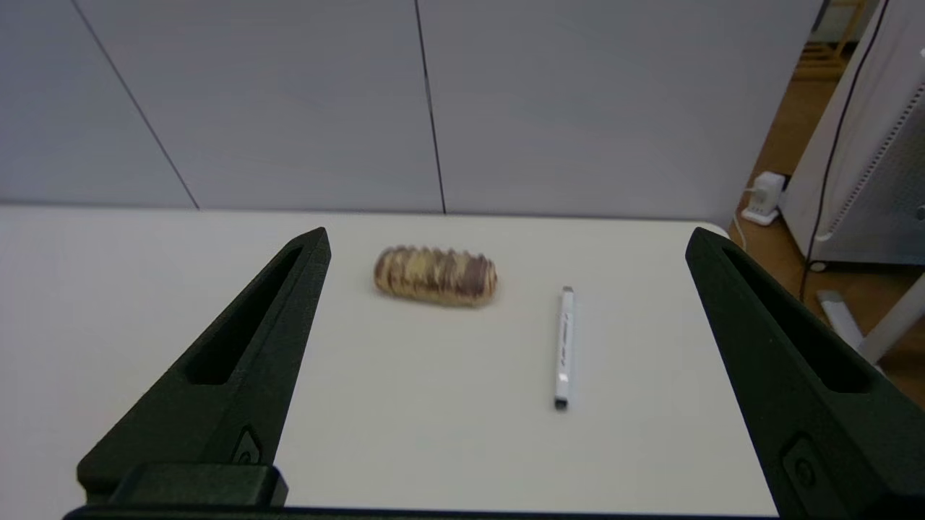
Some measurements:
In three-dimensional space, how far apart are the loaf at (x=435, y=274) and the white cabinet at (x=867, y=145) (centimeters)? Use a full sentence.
Going straight from the loaf at (x=435, y=274) to the white cabinet at (x=867, y=145) covers 138.7 centimeters.

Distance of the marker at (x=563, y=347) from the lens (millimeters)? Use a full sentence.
Seen from the camera, the marker at (x=563, y=347) lies at a depth of 521 millimeters.

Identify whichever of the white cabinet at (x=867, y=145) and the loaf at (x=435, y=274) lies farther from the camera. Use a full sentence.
Of the white cabinet at (x=867, y=145) and the loaf at (x=435, y=274), the camera is farther from the white cabinet.

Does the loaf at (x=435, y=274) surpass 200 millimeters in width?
Nope

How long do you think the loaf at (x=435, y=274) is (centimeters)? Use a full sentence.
Measured along its longest side, the loaf at (x=435, y=274) is about 15.2 centimeters.

